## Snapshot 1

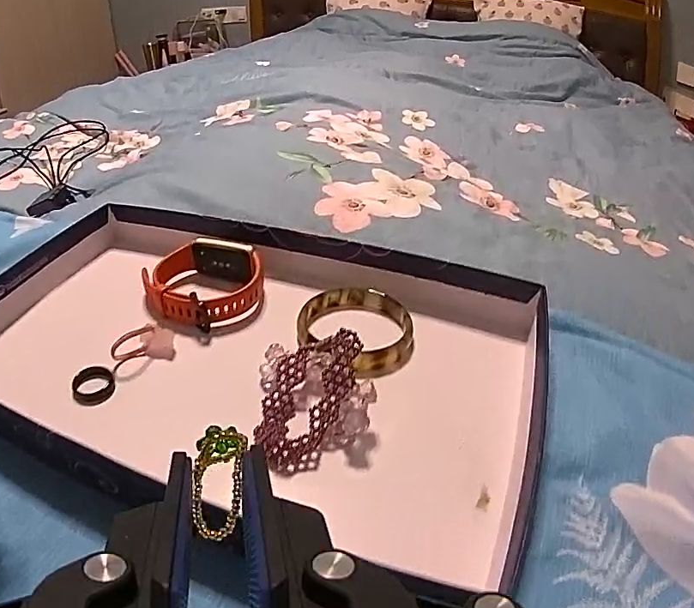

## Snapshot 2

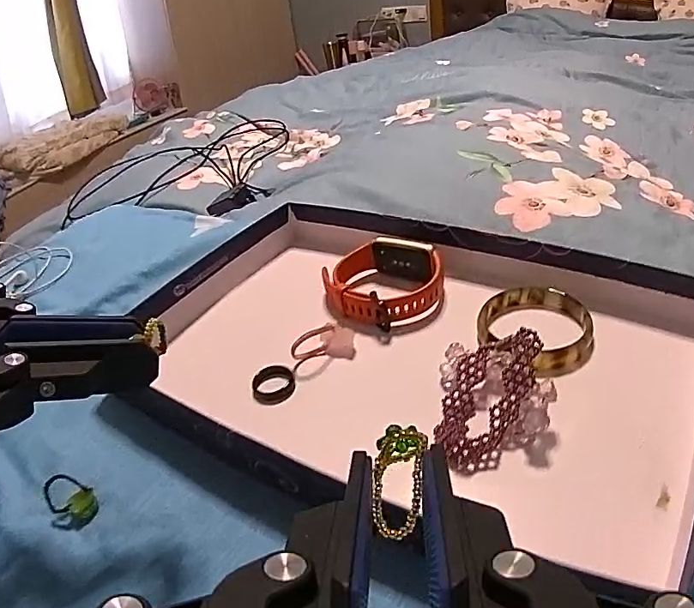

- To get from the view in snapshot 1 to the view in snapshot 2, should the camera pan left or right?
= left
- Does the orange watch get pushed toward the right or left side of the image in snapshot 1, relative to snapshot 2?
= left
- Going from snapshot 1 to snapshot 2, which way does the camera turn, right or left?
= left
